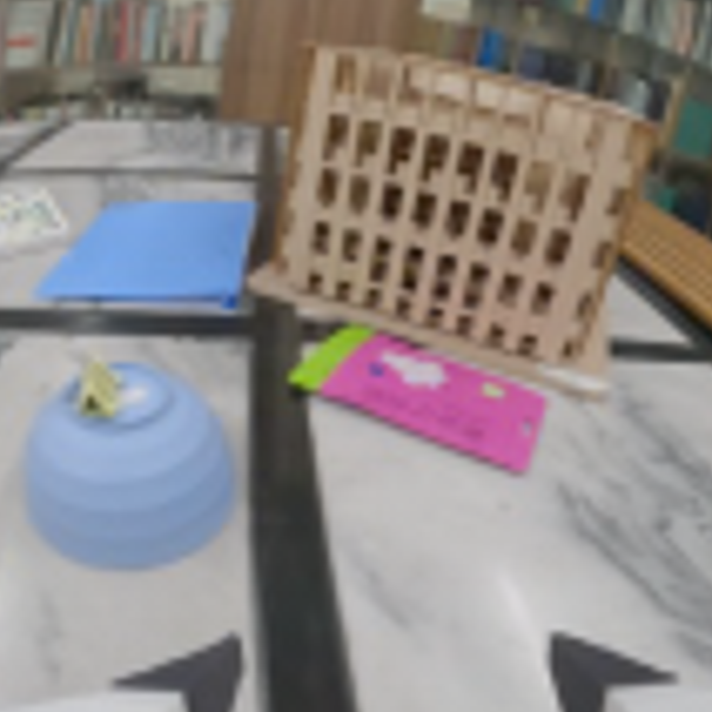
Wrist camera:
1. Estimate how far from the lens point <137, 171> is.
about 1.037 meters
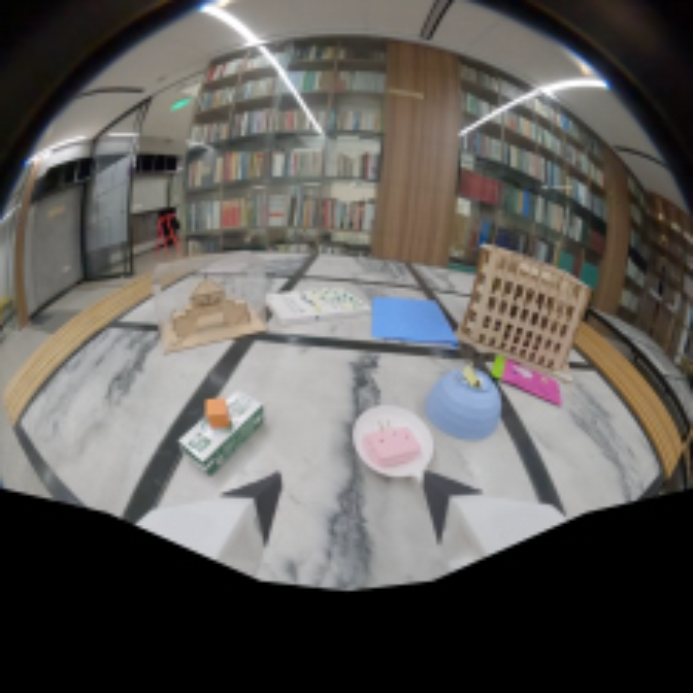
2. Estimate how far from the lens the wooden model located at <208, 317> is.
about 0.608 meters
